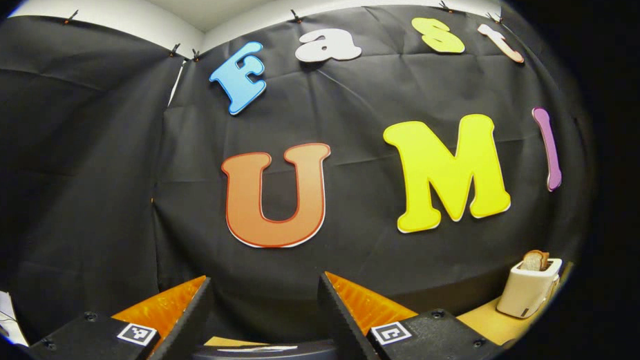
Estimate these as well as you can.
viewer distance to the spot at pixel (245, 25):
41.3 inches.
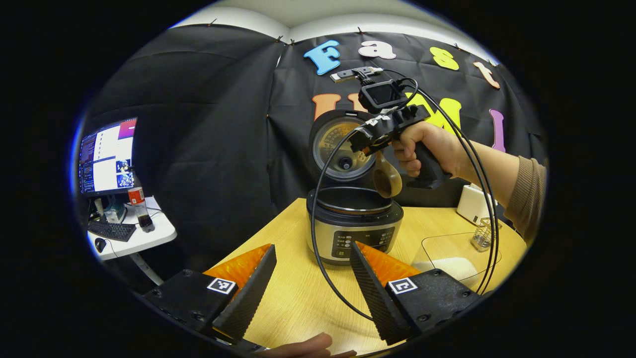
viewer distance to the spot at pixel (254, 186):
32.2 inches.
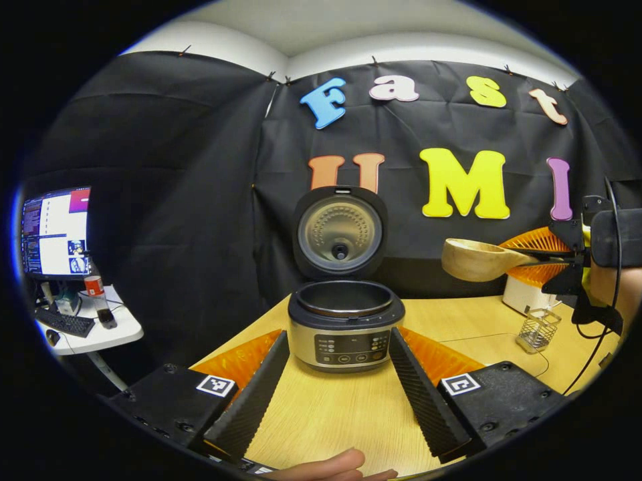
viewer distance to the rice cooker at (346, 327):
11.0 inches.
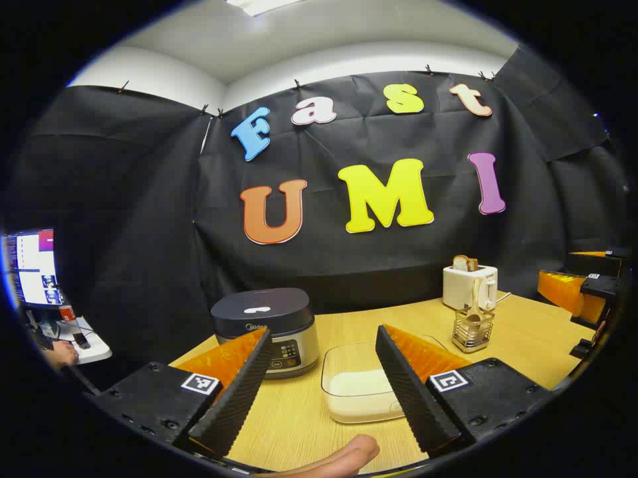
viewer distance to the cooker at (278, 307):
14.4 inches.
